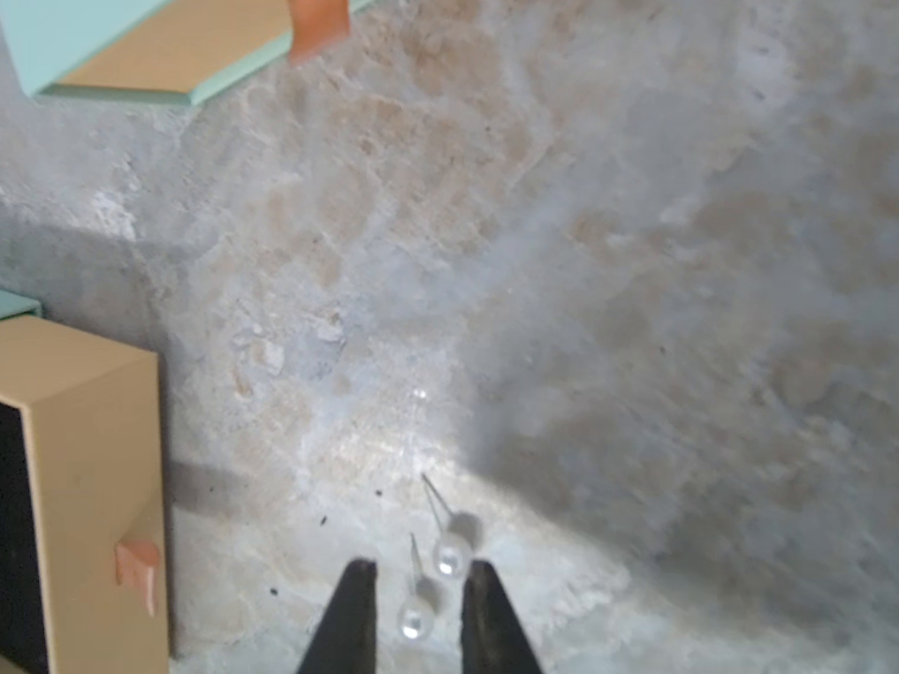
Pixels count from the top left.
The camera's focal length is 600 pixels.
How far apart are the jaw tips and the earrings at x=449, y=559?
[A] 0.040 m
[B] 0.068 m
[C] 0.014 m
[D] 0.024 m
D
